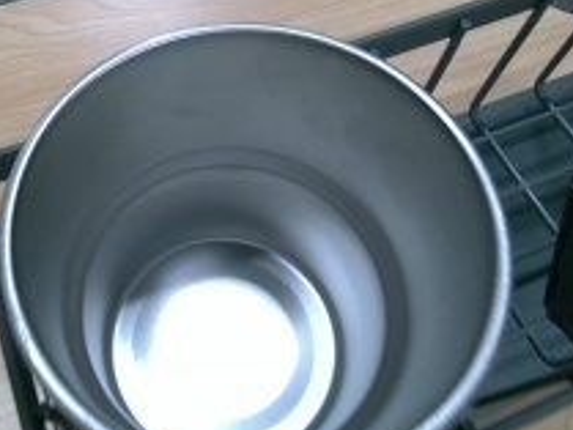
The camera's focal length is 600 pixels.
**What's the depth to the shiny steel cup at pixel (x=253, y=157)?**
It's roughly 12.5 cm from the lens.

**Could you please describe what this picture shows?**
An empty stainless steel cup, seen from above, sits in a dark wire rack on a light wooden surface.

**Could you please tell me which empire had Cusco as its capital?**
The Inca Empire

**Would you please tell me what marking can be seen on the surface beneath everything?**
It has a light wood grain pattern.

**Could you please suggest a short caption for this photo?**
Looking into an empty metal cup

